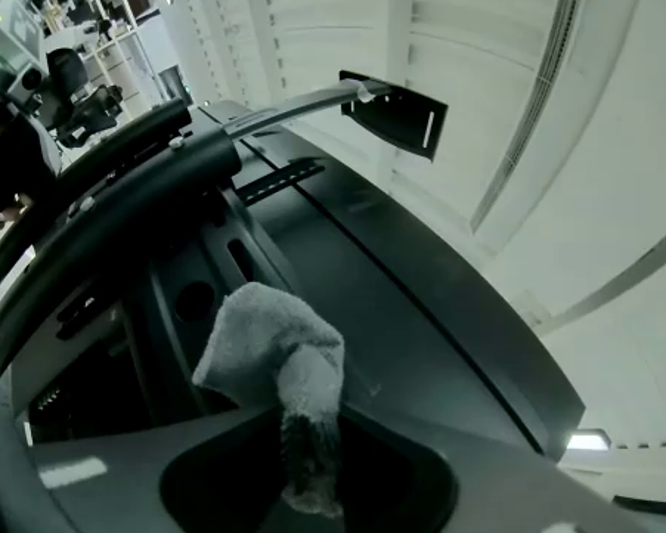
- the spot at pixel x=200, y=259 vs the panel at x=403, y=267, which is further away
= panel at x=403, y=267
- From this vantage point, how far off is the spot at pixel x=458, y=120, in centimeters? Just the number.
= 117.0
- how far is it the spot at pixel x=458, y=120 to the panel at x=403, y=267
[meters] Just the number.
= 1.462
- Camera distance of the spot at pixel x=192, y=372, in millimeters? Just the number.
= 110
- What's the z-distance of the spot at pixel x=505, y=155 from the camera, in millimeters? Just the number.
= 904
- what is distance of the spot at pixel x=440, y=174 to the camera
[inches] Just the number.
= 59.8
